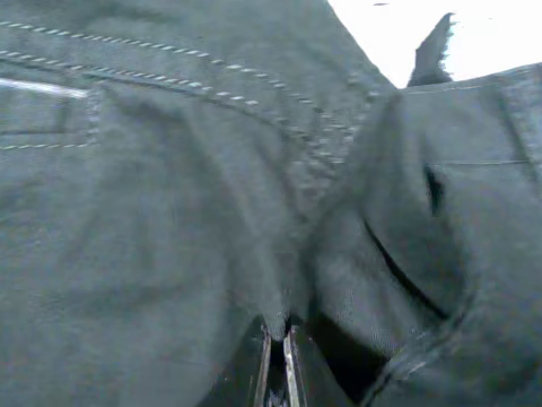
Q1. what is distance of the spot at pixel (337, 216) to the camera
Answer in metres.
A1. approximately 0.15 m

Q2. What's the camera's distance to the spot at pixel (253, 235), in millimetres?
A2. approximately 145 mm

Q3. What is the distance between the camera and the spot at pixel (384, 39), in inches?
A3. approximately 7 in

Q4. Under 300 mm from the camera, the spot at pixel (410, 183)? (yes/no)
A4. yes

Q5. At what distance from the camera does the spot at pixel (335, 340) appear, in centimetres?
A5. approximately 13 cm

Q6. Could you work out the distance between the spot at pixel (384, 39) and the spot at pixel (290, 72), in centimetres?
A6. approximately 5 cm

